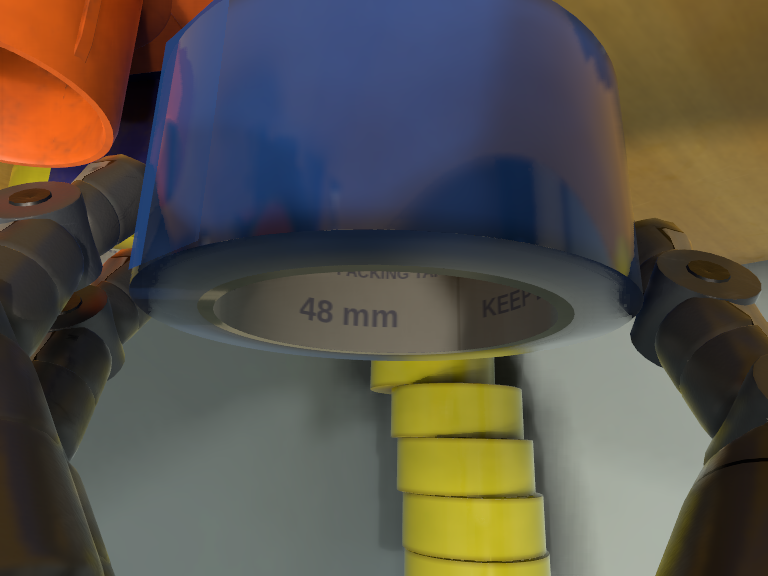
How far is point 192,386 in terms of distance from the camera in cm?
47.1

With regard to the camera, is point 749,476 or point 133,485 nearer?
point 749,476

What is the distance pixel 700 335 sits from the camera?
93 mm

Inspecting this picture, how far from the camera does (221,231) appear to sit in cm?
8.0

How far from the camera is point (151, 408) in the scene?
44.2 cm

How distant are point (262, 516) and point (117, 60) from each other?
0.434 metres

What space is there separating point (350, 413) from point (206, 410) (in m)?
0.169

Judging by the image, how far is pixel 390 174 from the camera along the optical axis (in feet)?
0.251

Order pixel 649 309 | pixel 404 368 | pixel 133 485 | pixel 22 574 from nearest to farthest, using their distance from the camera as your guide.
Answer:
1. pixel 22 574
2. pixel 649 309
3. pixel 133 485
4. pixel 404 368

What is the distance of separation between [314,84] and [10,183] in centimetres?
30.6

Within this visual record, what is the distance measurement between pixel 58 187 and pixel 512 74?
0.271 feet

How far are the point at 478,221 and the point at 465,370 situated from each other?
1.502 ft

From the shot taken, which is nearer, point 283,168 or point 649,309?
point 283,168

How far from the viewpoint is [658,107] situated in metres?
0.251

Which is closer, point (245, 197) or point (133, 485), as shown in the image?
point (245, 197)

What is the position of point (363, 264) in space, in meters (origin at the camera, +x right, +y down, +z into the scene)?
(-0.003, -0.004, 0.086)

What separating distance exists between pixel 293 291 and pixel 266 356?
0.389 metres

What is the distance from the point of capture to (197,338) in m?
0.482

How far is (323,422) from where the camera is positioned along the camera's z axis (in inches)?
22.23

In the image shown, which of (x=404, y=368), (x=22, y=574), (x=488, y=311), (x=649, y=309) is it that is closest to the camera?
(x=22, y=574)

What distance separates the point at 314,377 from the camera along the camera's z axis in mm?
567

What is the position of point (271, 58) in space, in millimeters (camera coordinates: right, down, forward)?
(-18, -36, 86)

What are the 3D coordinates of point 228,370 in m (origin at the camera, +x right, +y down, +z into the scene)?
(-0.142, 0.075, 0.498)
